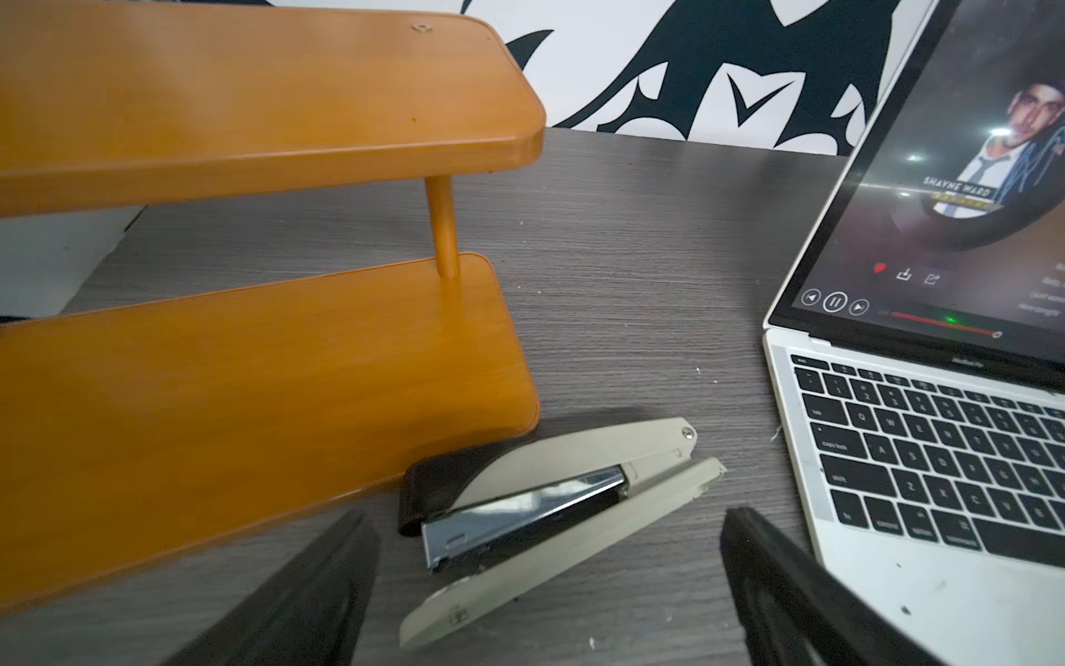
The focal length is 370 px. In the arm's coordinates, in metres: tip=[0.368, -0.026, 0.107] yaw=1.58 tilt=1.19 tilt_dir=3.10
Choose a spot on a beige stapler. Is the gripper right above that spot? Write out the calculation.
Beige stapler: pixel (553, 508)
Spot straight below the gripper: (523, 575)
Gap right in the picture ≈ 0.013 m
Gap up in the picture ≈ 0.024 m
Picture right, in the arm's axes = (cos(yaw), sin(yaw)) = (cos(1.58), sin(1.58)) = (-0.009, 1.000)
Picture up, in the arm's axes = (-sin(yaw), cos(yaw)) = (-1.000, -0.009)
Move = gap right × picture right + gap up × picture up = 0.013 × (-0.009, 1.000) + 0.024 × (-1.000, -0.009) = (-0.024, 0.013) m
Goal = tip + move = (0.368, -0.026) + (-0.024, 0.013) = (0.344, -0.013) m
Distance to move = √((-0.024)² + 0.013²) = 0.027 m
Lined up (within 0.02 m)? 0.027 ≥ 0.02, so no
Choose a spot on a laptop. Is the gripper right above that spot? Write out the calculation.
Laptop: pixel (922, 462)
Spot straight below the gripper: (523, 575)
Gap right in the picture ≈ 0.243 m
Gap up in the picture ≈ 0.061 m
Picture right, in the arm's axes = (cos(yaw), sin(yaw)) = (cos(1.58), sin(1.58)) = (-0.009, 1.000)
Picture up, in the arm's axes = (-sin(yaw), cos(yaw)) = (-1.000, -0.009)
Move = gap right × picture right + gap up × picture up = 0.243 × (-0.009, 1.000) + 0.061 × (-1.000, -0.009) = (-0.063, 0.242) m
Goal = tip + move = (0.368, -0.026) + (-0.063, 0.242) = (0.305, 0.216) m
Distance to move = √((-0.063)² + 0.242²) = 0.250 m
Lined up (within 0.02 m)? 0.250 ≥ 0.02, so no
